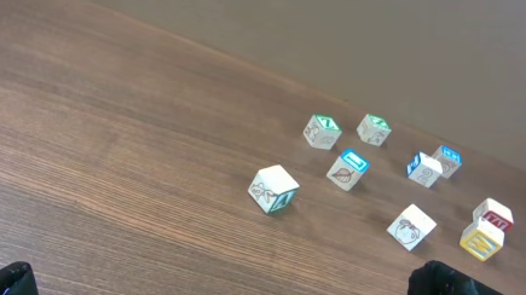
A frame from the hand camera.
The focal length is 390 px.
Prompt: What does the plain white cube seen at (414, 225) measure across? I need it in m.
Response: 0.038

Prompt: Need depth of the plain white cube seen at (414, 225) from the camera. I need it in m.
Response: 0.390

